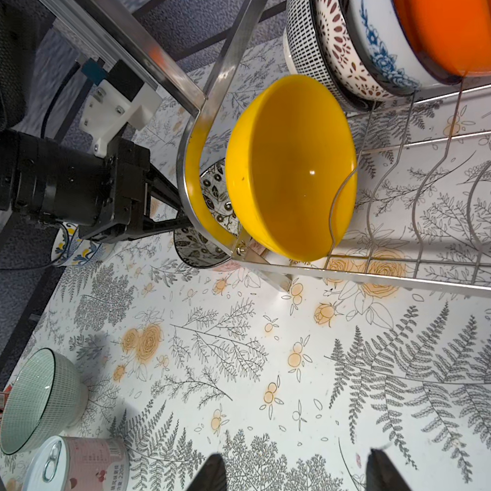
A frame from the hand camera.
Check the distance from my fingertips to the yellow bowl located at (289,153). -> The fingertips are 19.2 cm from the yellow bowl located at (289,153).
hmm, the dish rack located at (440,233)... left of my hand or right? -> Hmm, right.
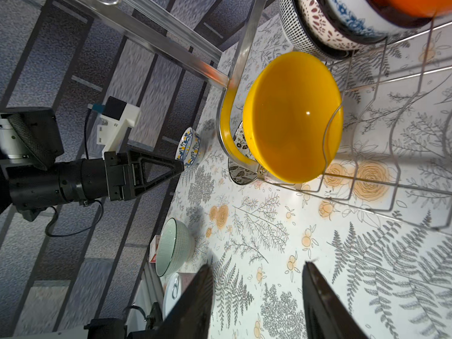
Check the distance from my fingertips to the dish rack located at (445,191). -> The fingertips are 16.7 cm from the dish rack located at (445,191).
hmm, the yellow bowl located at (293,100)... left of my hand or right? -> Hmm, right.
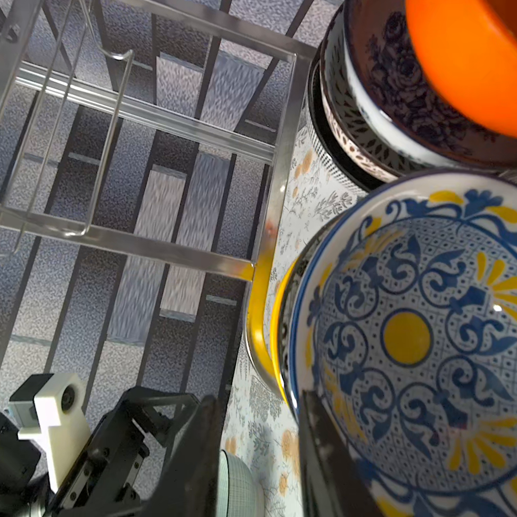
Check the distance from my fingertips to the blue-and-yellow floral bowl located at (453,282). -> The fingertips are 11.5 cm from the blue-and-yellow floral bowl located at (453,282).
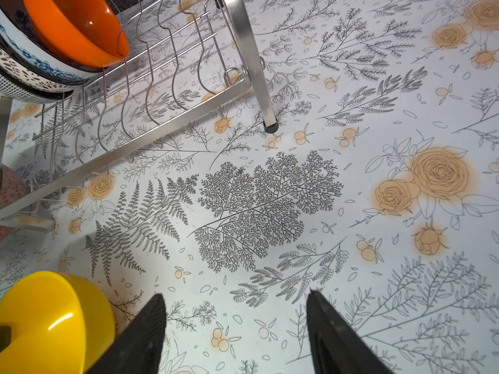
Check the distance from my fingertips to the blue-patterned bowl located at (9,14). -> The fingertips are 32.7 cm from the blue-patterned bowl located at (9,14).
